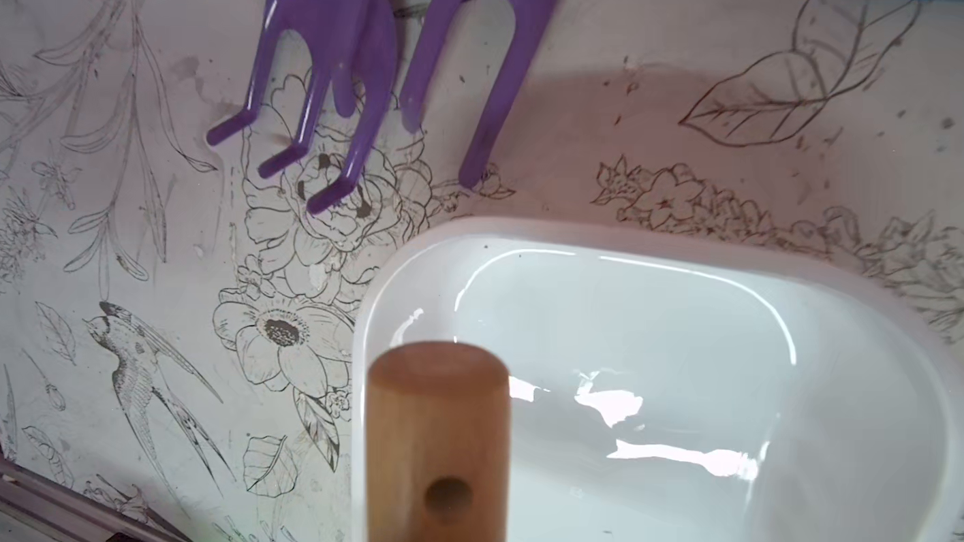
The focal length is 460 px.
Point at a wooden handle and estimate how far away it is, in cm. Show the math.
Pixel: (428, 480)
Opposite edges: (368, 538), (505, 538)
Size in the image = 505 - 368 = 137 px
True size ≈ 2.0 cm
Distance from the camera = focal length * true size / size in the image = 460 * 2.0 / 137 = 6.7 cm
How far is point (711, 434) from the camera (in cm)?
18.4
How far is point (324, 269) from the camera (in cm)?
23.6
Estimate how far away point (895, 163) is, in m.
0.145
